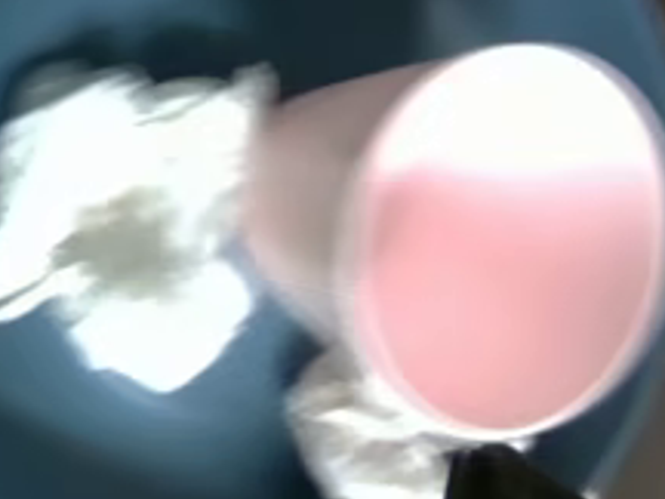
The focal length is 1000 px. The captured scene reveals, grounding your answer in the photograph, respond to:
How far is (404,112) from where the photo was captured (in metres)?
0.189

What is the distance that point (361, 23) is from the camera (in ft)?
0.892

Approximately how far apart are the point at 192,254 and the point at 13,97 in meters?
0.056

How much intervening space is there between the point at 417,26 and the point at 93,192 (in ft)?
0.352

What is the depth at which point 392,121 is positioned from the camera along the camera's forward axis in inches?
7.41

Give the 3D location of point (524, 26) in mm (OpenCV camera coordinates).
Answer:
(50, -60, 272)

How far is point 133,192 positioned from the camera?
222mm

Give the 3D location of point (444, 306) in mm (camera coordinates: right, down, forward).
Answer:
(23, 12, 230)

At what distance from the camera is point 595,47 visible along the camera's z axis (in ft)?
0.872

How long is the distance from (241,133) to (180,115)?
0.049 feet

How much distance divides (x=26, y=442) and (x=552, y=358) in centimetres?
12.1

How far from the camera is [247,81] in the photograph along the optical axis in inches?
9.20

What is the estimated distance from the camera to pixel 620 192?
0.720 ft

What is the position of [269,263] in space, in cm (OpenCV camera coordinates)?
(-1.5, 0.3, 22.4)

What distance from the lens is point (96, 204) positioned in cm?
22.1

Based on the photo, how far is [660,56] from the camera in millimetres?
260
